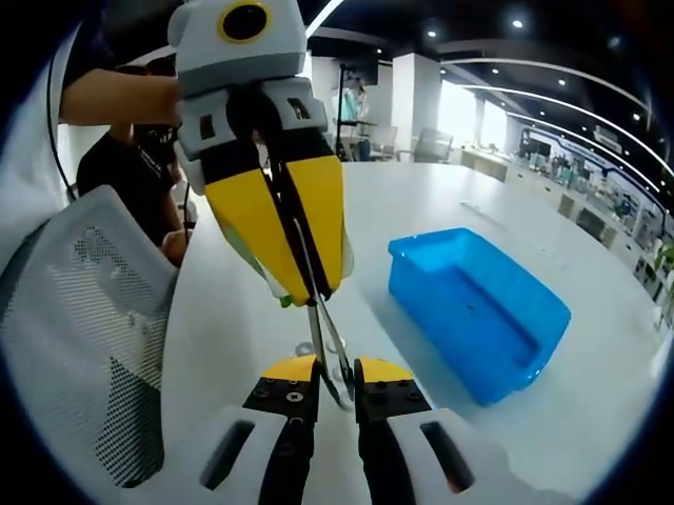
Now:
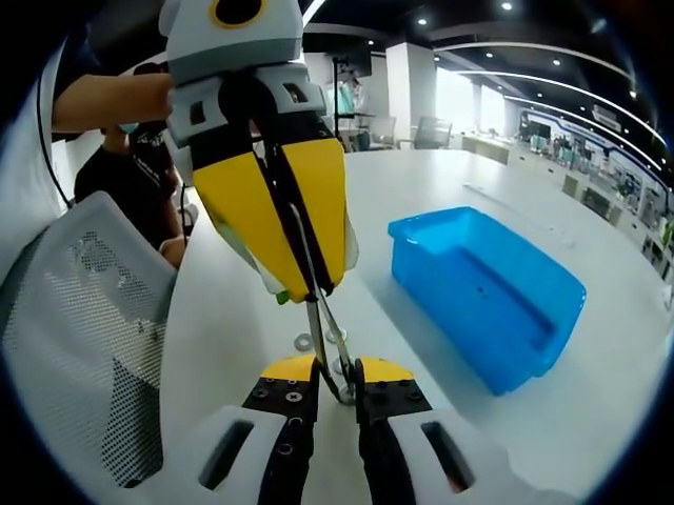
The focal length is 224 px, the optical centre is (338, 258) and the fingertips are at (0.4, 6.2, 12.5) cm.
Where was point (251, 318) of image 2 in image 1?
[249, 319]
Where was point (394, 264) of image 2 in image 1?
[391, 281]
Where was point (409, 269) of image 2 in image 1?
[405, 286]
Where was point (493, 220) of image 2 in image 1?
[486, 241]
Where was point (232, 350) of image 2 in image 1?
[232, 354]
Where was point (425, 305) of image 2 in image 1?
[419, 321]
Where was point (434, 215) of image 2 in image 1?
[432, 235]
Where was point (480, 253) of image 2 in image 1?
[473, 272]
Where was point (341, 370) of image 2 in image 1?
[341, 375]
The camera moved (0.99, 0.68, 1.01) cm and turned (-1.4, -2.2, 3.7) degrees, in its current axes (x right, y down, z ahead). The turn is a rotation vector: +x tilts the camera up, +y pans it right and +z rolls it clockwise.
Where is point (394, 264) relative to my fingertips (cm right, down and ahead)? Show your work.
In image 1: (391, 281)
Lens distortion: small
With the camera's turn undone = (391, 281) rotated by (1.4, 2.2, -3.7) degrees = (401, 272)
Disparity in y = 272 - 264 = 8 px, too small to triangulate
Depth by eye ≈ 20.1 cm
Right of the camera ≈ 5.2 cm
Down from the camera ≈ 0.6 cm
From the fingertips = (right, down, depth) - fingertips = (5.2, 0.6, 20.1) - (0.4, 6.2, 12.5) = (4.8, -5.6, 7.6) cm
Between the fingers? no
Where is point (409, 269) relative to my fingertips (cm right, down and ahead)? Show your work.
In image 1: (405, 286)
Lens distortion: small
With the camera's turn undone = (405, 286) rotated by (1.4, 2.2, -3.7) degrees = (416, 276)
Disparity in x = 416 - 409 = 7 px, too small to triangulate
Depth by eye ≈ 17.9 cm
Right of the camera ≈ 5.9 cm
Down from the camera ≈ 1.0 cm
From the fingertips = (right, down, depth) - fingertips = (5.9, 1.0, 17.9) - (0.4, 6.2, 12.5) = (5.5, -5.2, 5.4) cm
Between the fingers? no
